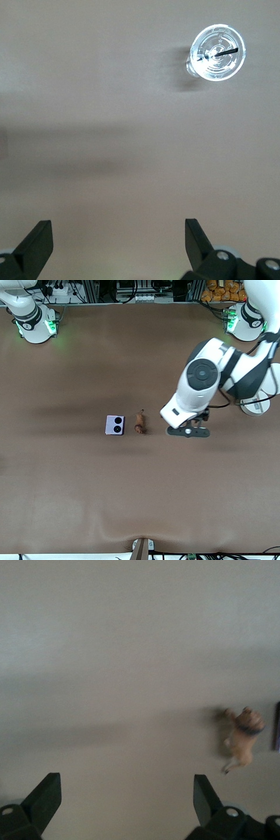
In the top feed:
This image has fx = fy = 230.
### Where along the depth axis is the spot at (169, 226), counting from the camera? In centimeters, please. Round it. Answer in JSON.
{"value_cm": 63}

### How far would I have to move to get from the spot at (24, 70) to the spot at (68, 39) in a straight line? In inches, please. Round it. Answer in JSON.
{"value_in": 5}

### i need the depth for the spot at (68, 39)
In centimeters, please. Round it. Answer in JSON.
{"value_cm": 53}

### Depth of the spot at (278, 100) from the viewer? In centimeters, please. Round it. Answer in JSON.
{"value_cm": 56}

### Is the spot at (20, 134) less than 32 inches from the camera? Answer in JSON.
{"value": true}

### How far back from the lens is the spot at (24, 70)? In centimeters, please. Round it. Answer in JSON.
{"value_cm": 55}

